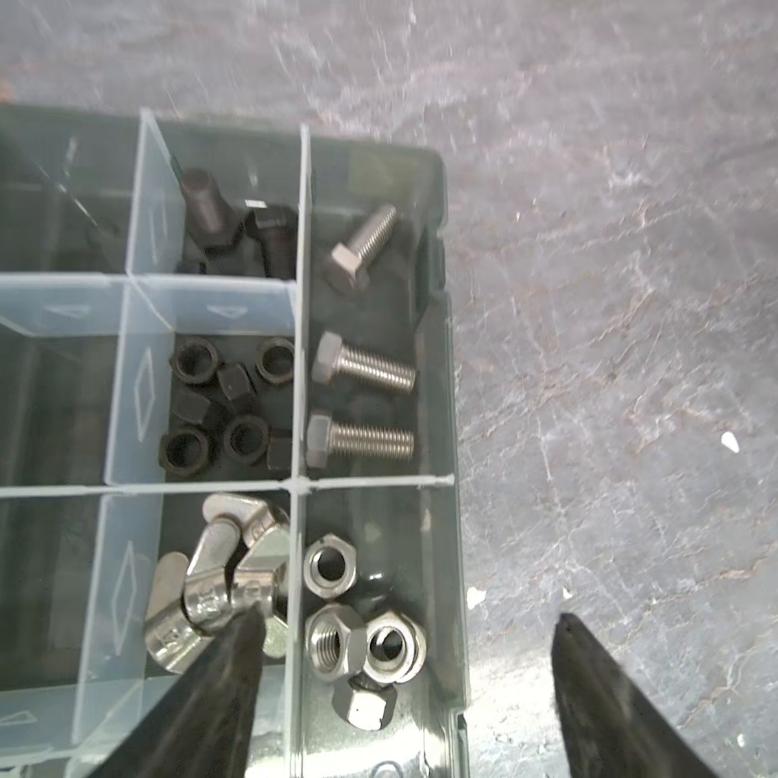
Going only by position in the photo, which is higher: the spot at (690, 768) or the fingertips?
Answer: The fingertips.
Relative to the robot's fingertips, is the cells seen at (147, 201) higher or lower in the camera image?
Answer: Higher.
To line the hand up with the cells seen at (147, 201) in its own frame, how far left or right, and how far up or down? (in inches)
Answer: Left 4.1 in, then up 2.8 in.
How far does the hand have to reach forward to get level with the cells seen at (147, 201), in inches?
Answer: 5.2 in.
